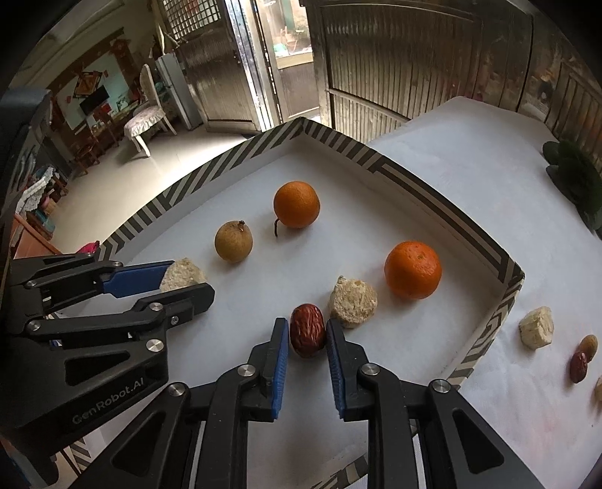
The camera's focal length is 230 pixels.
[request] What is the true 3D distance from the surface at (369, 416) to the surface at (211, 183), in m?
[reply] approx. 0.20m
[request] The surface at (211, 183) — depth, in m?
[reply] approx. 0.18m
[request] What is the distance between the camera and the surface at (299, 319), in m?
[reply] approx. 0.12m
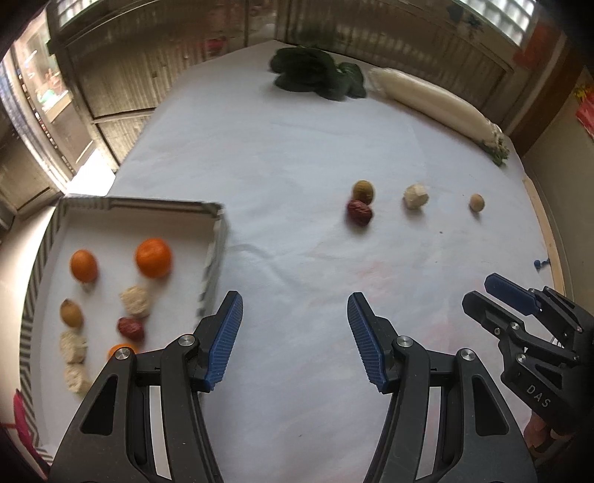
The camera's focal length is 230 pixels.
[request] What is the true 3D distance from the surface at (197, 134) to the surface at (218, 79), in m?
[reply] approx. 0.17m
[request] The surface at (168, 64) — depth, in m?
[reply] approx. 0.44m
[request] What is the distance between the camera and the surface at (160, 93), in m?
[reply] approx. 0.54m
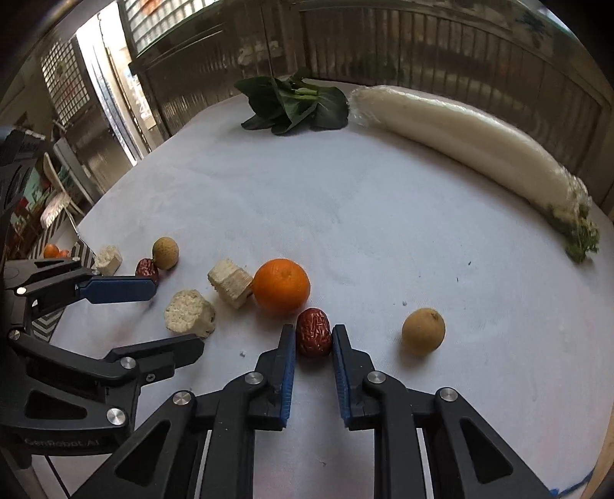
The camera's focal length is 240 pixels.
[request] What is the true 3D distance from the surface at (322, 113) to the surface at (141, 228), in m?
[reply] approx. 0.25m
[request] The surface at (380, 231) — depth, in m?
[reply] approx. 0.16m
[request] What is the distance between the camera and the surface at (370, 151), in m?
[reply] approx. 0.22m
